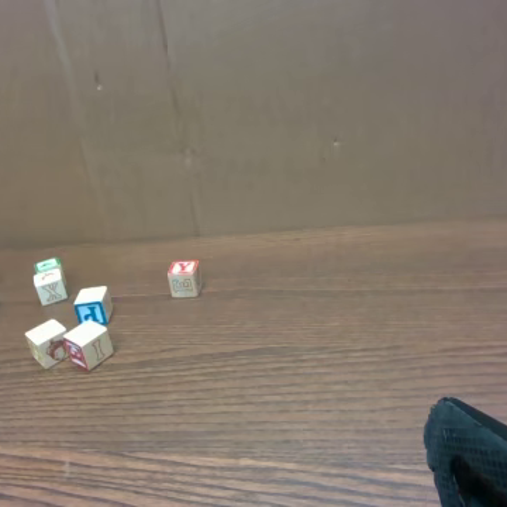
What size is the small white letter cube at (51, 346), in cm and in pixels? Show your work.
True span ≈ 3.7 cm
Opposite edges: (40, 326), (59, 360)
Span in the image = √((59 - 40)² + (360 - 326)²) = 39 px
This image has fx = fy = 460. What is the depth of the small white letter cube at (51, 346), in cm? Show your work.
Depth = focal length · true span / span in the image = 460 · 3.7 / 39 = 43.6 cm
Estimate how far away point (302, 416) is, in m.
0.330
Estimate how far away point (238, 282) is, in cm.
52.4
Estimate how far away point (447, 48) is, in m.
0.504
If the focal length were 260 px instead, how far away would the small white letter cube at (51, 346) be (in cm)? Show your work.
Depth = focal length · true span / span in the image = 260 · 3.7 / 39 = 24.7 cm
